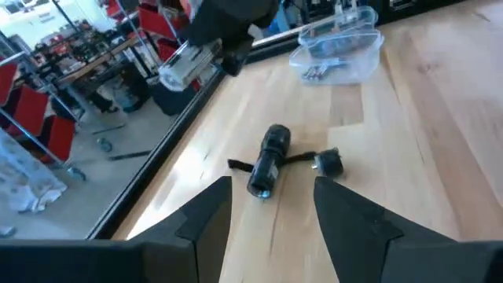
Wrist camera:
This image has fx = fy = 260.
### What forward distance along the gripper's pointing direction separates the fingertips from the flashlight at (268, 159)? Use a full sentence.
The fingertips would come level with the flashlight at (268, 159) after a forward move of 157 millimetres.

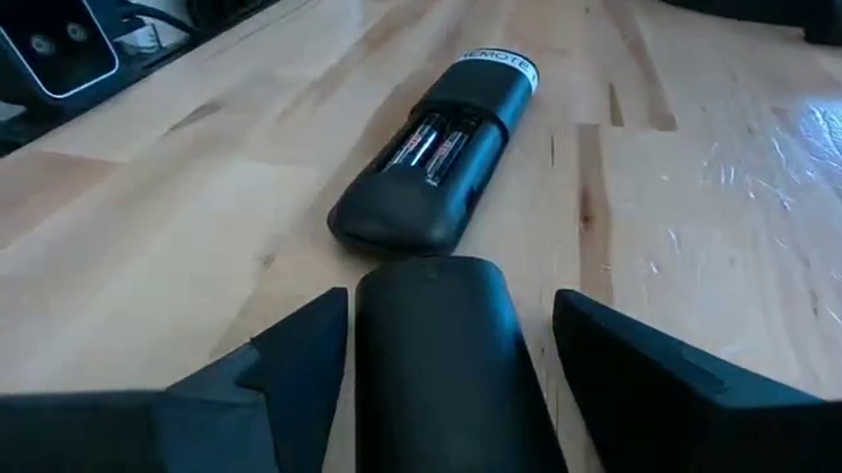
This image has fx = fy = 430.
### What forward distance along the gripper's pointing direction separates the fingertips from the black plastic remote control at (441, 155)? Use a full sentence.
The fingertips would come level with the black plastic remote control at (441, 155) after a forward move of 47 millimetres.

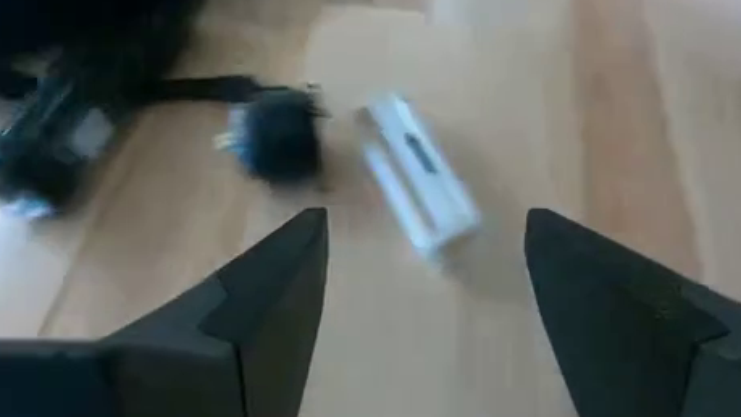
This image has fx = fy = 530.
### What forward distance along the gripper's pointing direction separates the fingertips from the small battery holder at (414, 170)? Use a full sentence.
The fingertips would come level with the small battery holder at (414, 170) after a forward move of 65 millimetres.

